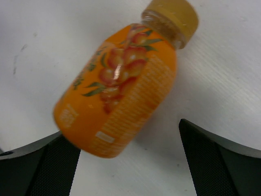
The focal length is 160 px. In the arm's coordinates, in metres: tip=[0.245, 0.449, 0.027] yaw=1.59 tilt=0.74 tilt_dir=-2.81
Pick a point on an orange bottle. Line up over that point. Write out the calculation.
Orange bottle: at (122, 77)
Where the gripper would land: (132, 119)
Error right in the picture ≈ 0.009 m, after correcting for the viewing angle (in raw pixels, the point is left of the landing spot)
Error up in the picture ≈ 0.041 m
Picture right, in the arm's axes = (cos(yaw), sin(yaw)) = (cos(1.59), sin(1.59)) = (-0.019, 1.000)
Picture up, in the arm's axes = (-sin(yaw), cos(yaw)) = (-1.000, -0.019)
Move = error right * picture right + error up * picture up = 0.009 * (-0.019, 1.000) + 0.041 * (-1.000, -0.019) = (-0.041, 0.008) m
Target = tip + move = (0.245, 0.449) + (-0.041, 0.008) = (0.204, 0.457) m
Length of the move = sqrt((-0.041)^2 + 0.008^2) = 0.042 m
Already lined up (within 0.02 m)? 0.042 >= 0.02, so no
